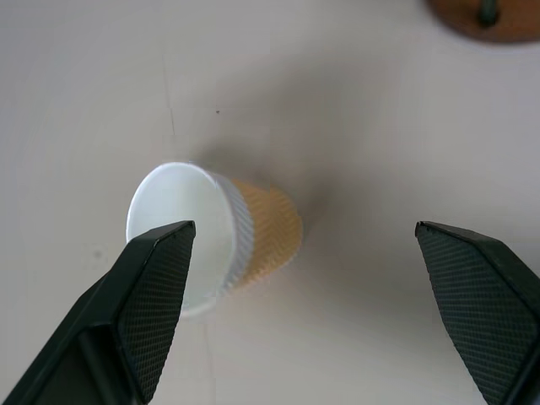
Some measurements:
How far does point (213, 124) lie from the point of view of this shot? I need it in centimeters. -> 27.4
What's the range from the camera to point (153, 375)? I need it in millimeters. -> 71
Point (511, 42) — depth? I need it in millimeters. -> 166
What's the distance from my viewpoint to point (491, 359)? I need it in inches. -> 2.8
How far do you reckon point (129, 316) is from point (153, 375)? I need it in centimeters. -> 1.8
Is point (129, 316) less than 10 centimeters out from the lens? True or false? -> True
